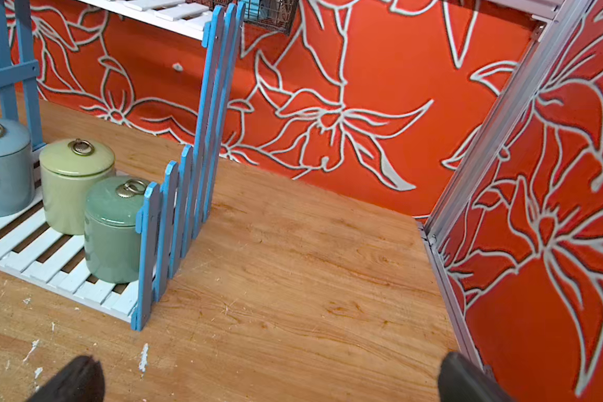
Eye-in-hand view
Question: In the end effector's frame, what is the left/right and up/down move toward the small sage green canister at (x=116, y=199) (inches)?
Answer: Left 6 in and down 4 in

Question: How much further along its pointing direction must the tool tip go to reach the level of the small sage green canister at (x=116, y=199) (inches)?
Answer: 10 in

